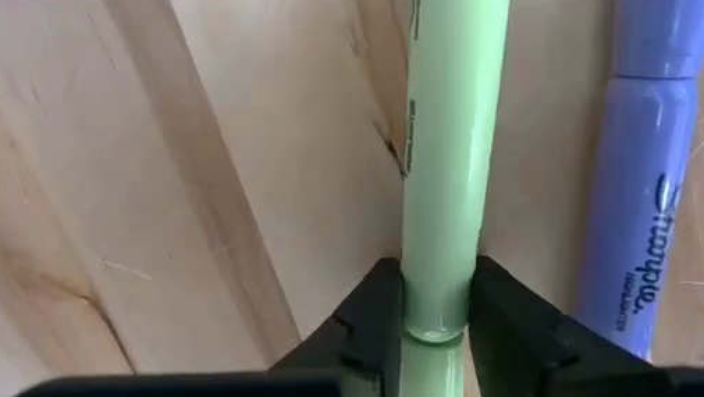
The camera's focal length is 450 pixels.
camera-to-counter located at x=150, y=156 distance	9.9 centimeters
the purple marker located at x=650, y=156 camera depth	7.9 centimeters
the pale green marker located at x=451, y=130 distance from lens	7.8 centimeters
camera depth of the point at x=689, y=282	10.1 centimeters
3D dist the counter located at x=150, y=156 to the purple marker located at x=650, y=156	10.0 centimeters
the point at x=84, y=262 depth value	10.8 centimeters
